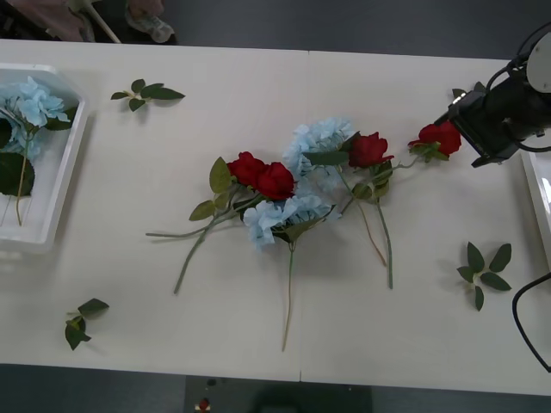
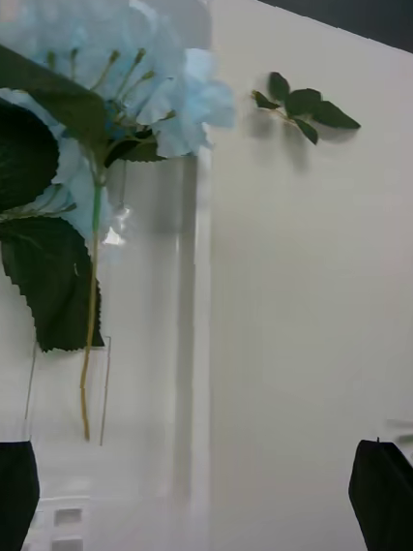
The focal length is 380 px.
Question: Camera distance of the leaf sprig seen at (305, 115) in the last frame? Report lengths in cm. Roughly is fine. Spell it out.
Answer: Forty-two centimetres.

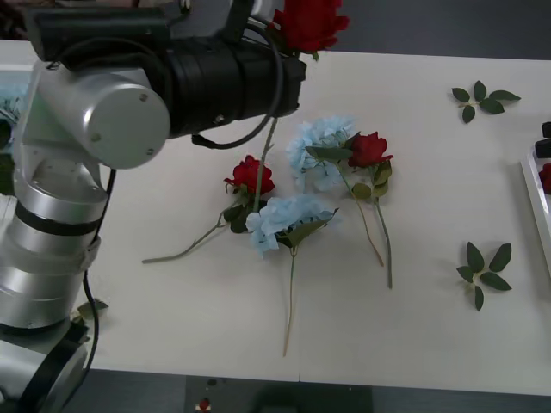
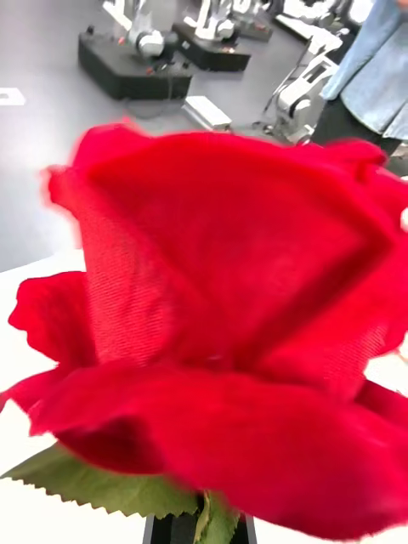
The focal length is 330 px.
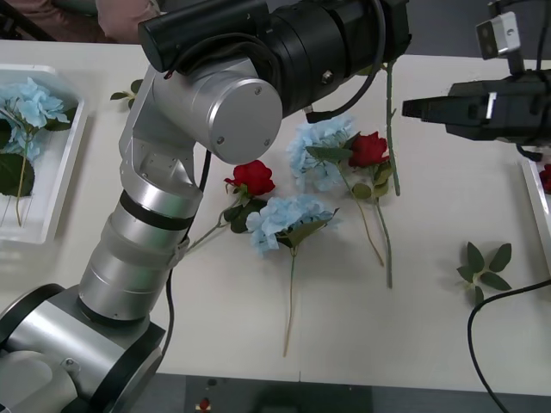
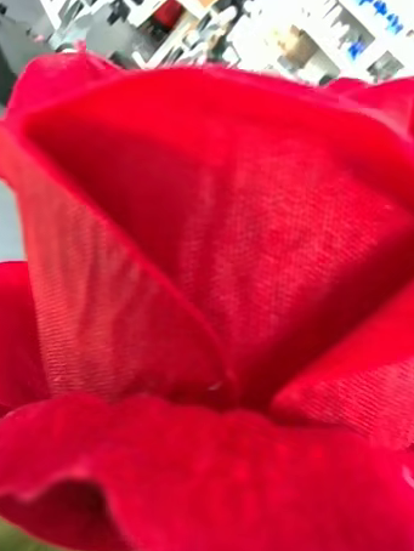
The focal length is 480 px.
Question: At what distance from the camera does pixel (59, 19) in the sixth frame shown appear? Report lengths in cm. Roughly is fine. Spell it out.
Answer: Three hundred seventy-two centimetres.

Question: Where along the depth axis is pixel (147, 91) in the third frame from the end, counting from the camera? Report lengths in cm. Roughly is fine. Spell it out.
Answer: Two hundred forty-five centimetres.

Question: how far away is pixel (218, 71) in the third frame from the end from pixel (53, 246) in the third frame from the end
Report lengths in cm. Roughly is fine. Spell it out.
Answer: Two hundred eighty-eight centimetres.

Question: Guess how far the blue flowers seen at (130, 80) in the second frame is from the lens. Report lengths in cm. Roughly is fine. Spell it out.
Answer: Twenty-three centimetres.

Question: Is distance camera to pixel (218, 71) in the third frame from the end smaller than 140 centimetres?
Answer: No.

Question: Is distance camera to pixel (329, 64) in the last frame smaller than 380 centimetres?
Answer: No.

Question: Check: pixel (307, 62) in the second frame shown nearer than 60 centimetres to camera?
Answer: Yes.

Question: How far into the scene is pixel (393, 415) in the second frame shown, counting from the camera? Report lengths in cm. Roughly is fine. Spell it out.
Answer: Thirty-six centimetres.

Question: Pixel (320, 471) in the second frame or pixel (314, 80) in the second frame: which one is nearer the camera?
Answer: Pixel (320, 471) in the second frame.

